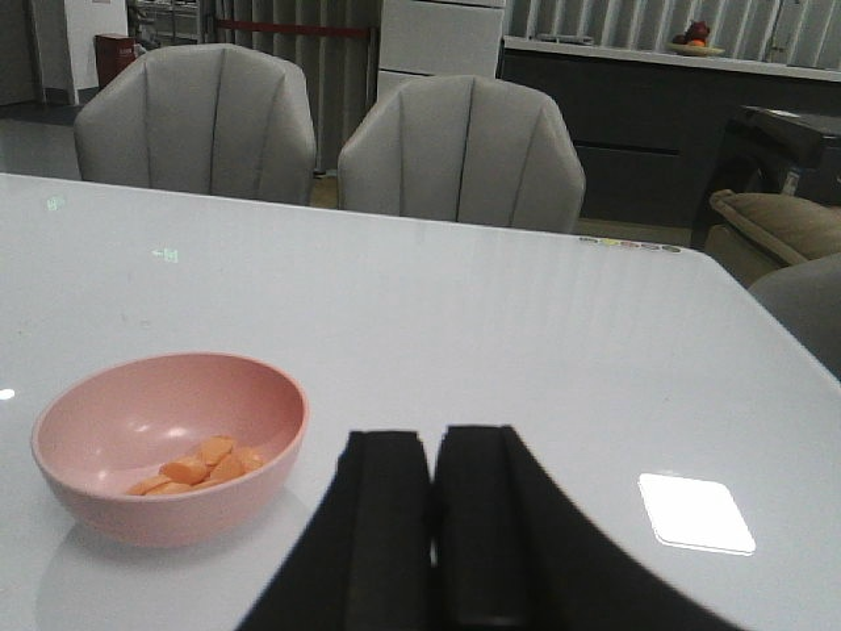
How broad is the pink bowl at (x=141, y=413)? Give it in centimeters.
12.3 centimeters, roughly.
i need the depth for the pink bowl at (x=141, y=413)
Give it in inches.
Approximately 15.3 inches.
